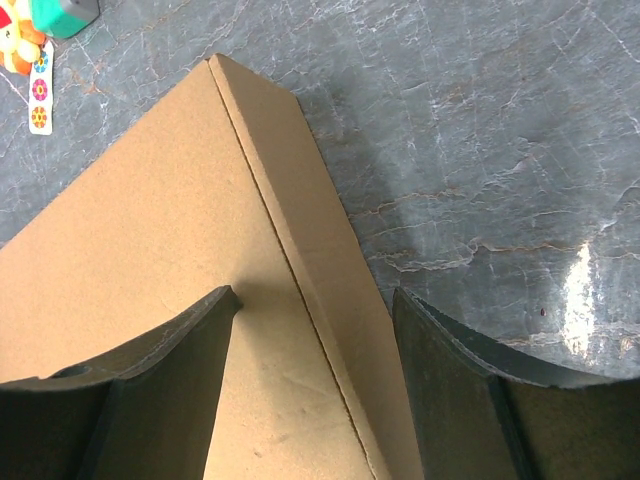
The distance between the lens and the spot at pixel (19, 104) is 33 cm.
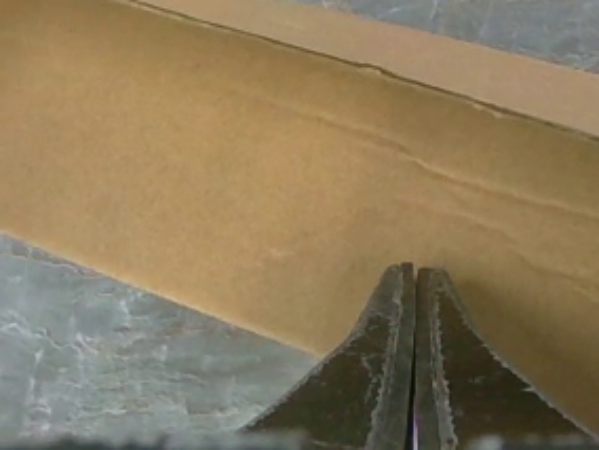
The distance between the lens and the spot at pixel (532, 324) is 14 cm.
